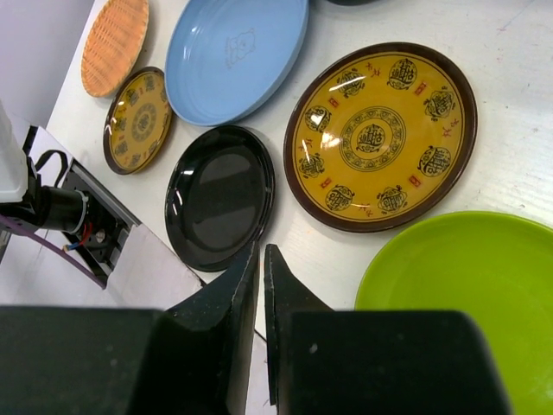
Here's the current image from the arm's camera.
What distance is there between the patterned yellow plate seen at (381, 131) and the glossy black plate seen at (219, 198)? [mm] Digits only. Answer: 176
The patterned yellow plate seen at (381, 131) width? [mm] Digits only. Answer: 150
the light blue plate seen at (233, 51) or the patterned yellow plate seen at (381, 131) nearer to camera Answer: patterned yellow plate
